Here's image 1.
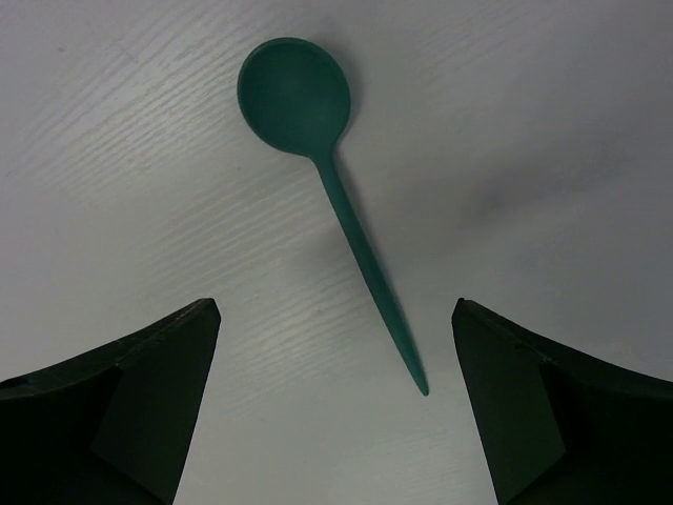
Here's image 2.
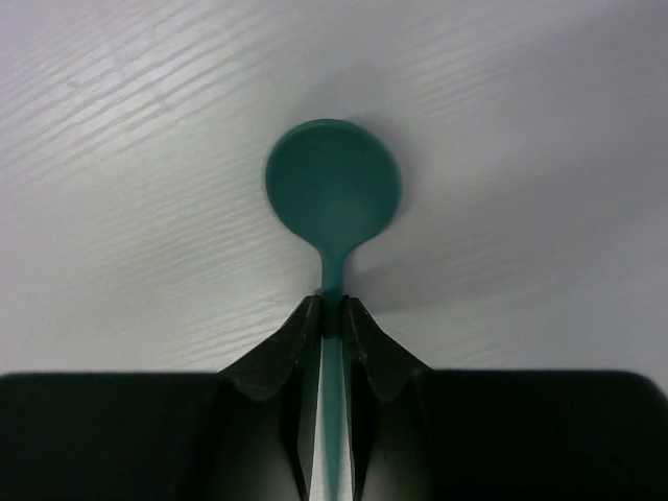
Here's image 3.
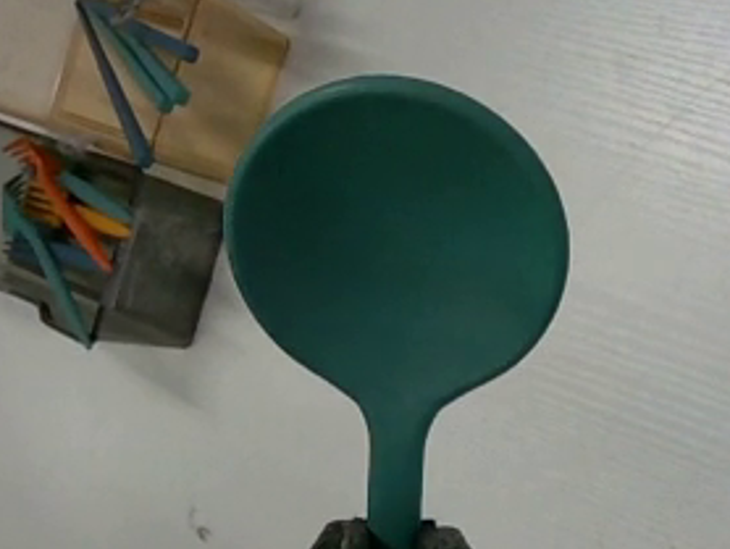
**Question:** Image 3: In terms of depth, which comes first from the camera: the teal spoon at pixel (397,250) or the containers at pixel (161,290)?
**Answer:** The teal spoon.

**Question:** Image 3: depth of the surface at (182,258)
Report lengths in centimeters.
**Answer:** 47.5 cm.

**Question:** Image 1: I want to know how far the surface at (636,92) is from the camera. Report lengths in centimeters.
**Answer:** 14.9 cm.

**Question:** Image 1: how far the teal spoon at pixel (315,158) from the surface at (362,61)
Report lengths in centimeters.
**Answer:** 4.0 cm.

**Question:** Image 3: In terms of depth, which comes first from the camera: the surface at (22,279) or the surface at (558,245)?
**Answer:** The surface at (558,245).

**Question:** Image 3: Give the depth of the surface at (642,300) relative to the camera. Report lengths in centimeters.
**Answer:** 37.8 cm.

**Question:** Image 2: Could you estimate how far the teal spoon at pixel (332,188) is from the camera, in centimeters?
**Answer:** 12.7 cm.

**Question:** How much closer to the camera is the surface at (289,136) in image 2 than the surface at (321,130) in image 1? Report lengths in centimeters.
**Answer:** 3.7 cm.

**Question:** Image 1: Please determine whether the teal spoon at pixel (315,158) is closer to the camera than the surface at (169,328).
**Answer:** No.

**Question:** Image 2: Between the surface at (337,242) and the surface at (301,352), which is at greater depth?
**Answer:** The surface at (337,242).

